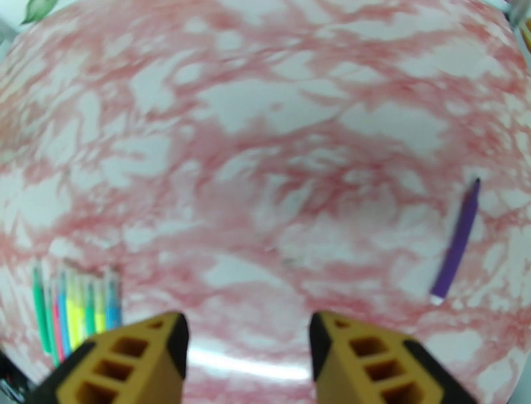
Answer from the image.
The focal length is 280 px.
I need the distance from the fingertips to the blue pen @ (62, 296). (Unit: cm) Approx. 27.5 cm.
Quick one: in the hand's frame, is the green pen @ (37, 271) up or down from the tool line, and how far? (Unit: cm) Down by 12.7 cm.
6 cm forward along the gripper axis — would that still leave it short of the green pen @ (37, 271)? Yes.
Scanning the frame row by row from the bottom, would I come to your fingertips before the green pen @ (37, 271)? Yes.
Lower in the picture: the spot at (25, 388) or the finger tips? The spot at (25, 388).
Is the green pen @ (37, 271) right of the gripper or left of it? Left.
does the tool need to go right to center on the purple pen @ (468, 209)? Yes.
